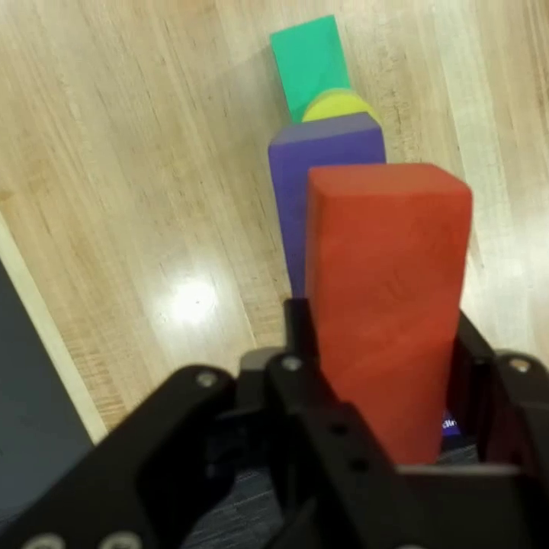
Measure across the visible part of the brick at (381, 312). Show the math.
True size ≈ 3.7 cm
Opposite edges: (311, 312), (459, 314)
Apparent size = √((459 - 311)² + (314 - 312)²) = 148 px
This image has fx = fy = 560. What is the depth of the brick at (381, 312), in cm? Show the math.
Depth = focal length × true size / apparent size = 560 × 3.7 / 148 = 14.0 cm
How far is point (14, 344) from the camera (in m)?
1.67
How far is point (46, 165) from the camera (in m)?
0.42
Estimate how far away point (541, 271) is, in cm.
42.1
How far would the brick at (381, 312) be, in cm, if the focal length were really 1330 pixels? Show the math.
Depth = focal length × true size / apparent size = 1330 × 3.7 / 148 = 33.2 cm
